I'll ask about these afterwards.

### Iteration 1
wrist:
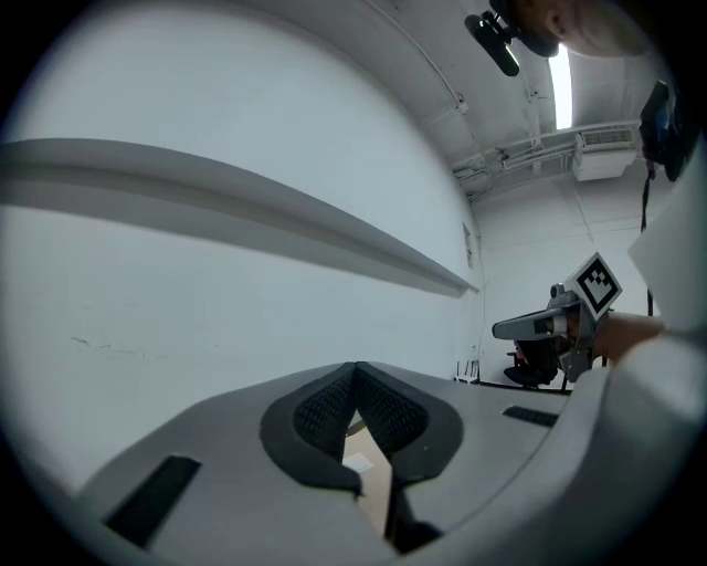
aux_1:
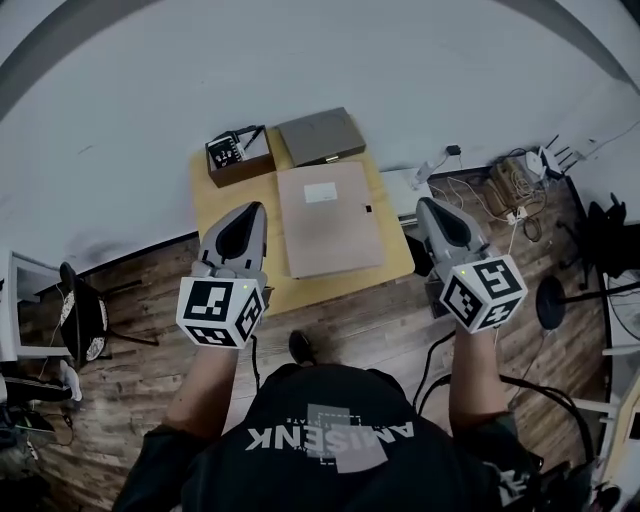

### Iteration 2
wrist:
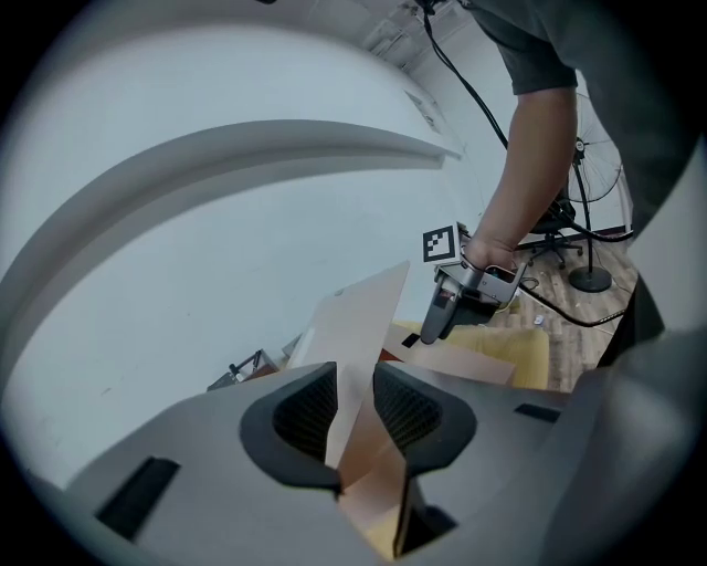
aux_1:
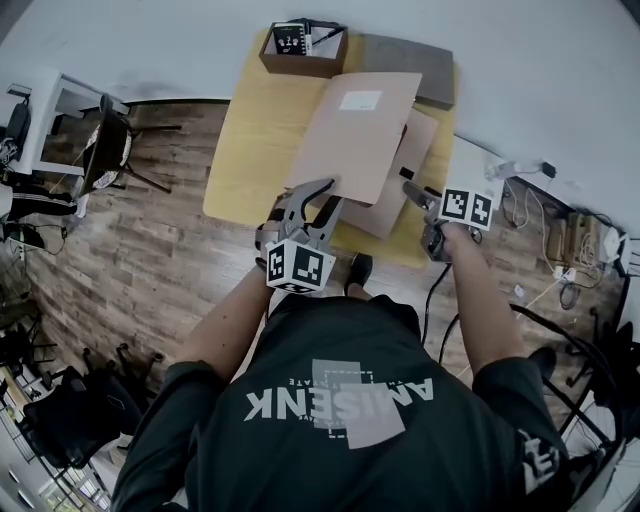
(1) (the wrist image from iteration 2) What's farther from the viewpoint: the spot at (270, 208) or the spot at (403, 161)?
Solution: Checking the spot at (270, 208) against the spot at (403, 161), the farther from the camera turns out to be the spot at (403, 161).
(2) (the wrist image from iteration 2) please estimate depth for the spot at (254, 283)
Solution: From the look of it, the spot at (254, 283) is 484 millimeters from the camera.
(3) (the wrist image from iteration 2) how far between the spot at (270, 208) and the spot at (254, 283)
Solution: The Euclidean distance from the spot at (270, 208) to the spot at (254, 283) measures 269 millimeters.
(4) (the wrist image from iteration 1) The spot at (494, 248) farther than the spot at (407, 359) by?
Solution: Along the optical axis, the spot at (494, 248) is offset behind the spot at (407, 359) by 1182 millimeters.
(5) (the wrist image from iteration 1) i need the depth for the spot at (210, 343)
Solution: The distance between the camera and the spot at (210, 343) comes out to 367 millimeters.
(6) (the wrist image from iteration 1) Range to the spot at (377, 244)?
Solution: Measured from the camera, the spot at (377, 244) is 794 millimeters away.
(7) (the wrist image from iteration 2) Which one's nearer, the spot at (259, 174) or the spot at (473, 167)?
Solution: When the spot at (259, 174) and the spot at (473, 167) are compared by distance to the camera, the closer is the spot at (259, 174).
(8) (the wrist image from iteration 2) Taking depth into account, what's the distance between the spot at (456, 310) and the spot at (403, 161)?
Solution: A straight line from the spot at (456, 310) to the spot at (403, 161) would be 1245 millimeters long.
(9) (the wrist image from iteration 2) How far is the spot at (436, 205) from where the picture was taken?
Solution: In camera coordinates, the spot at (436, 205) has a depth of 1251 millimeters.
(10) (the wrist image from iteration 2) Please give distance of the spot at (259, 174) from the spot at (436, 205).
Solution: The spot at (259, 174) and the spot at (436, 205) sit about 1308 millimeters from each other.
